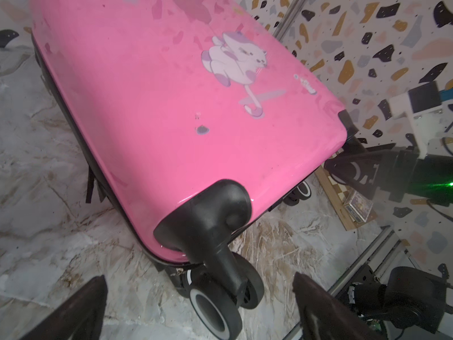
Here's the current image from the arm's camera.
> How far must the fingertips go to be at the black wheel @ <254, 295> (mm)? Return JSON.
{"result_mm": 93}
